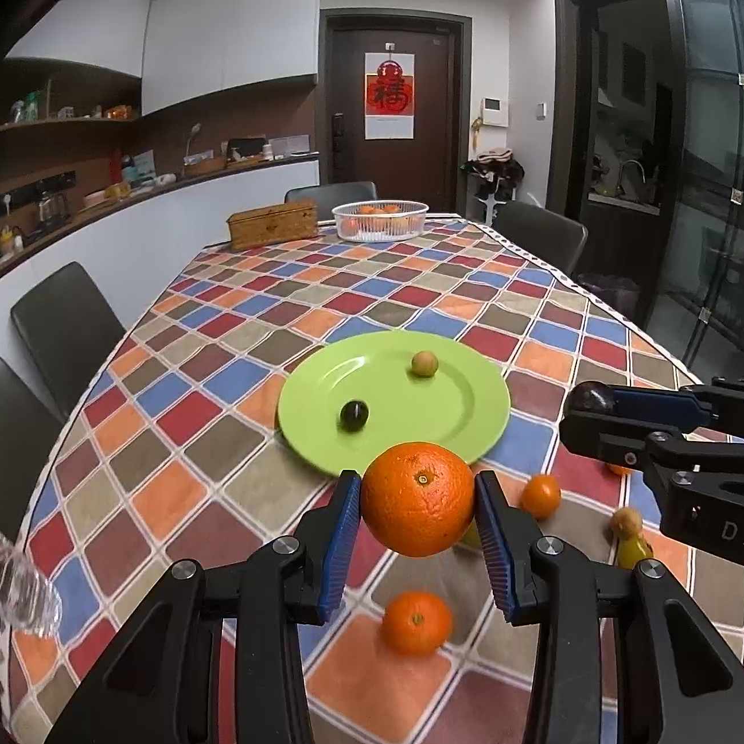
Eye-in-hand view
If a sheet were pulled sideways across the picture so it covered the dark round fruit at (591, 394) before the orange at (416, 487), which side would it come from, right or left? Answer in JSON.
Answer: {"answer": "right"}
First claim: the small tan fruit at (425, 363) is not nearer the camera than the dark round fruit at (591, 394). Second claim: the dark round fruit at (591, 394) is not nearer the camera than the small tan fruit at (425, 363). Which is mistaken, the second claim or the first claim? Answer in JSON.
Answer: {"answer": "the second claim"}
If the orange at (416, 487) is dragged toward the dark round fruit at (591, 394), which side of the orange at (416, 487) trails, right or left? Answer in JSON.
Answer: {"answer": "left"}
